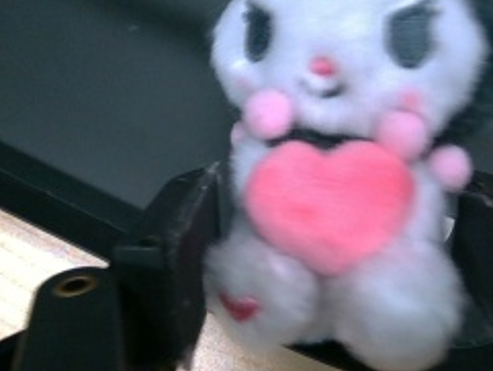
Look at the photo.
How wide does the hand have to open to take the pink felt heart @ 328,199? Answer: 0.027 metres
